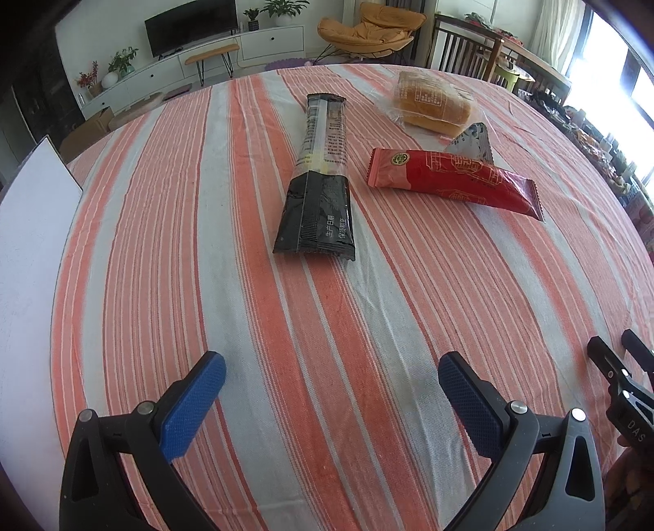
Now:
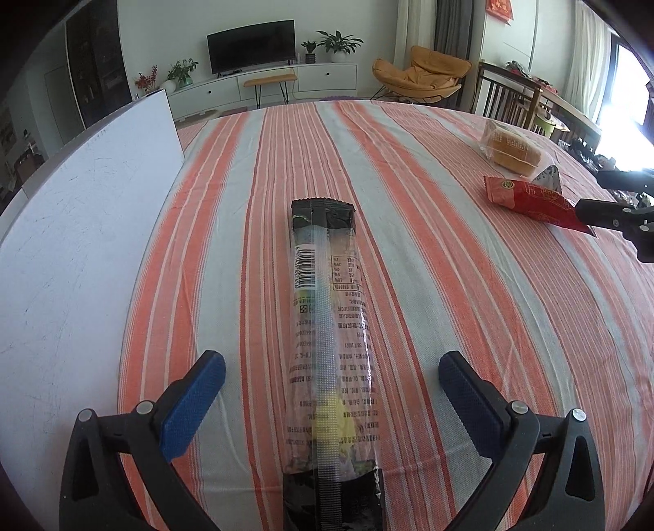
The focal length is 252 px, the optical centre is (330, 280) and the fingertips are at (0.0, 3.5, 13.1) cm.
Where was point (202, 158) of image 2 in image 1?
[95, 187]
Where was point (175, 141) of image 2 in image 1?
[64, 183]
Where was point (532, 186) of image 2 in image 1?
[437, 157]
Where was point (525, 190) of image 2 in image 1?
[426, 165]
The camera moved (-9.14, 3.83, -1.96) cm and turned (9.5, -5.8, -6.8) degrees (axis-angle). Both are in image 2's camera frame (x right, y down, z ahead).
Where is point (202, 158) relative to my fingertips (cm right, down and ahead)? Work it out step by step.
In image 1: (95, 187)
Lens distortion: too large to triangulate
Depth ≈ 24.3 cm
Right of the camera ≈ -15.0 cm
Down from the camera ≈ -14.3 cm
From the fingertips = (right, down, depth) - fingertips = (-15.0, -14.3, 24.3) - (0.0, 3.5, 13.1) = (-15.0, -17.8, 11.2) cm
Between the fingers? no
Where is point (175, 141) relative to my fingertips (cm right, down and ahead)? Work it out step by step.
In image 1: (64, 183)
Lens distortion: too large to triangulate
Depth ≈ 21.0 cm
Right of the camera ≈ -17.3 cm
Down from the camera ≈ -15.6 cm
From the fingertips = (right, down, depth) - fingertips = (-17.3, -15.6, 21.0) - (0.0, 3.5, 13.1) = (-17.3, -19.1, 7.9) cm
Between the fingers? no
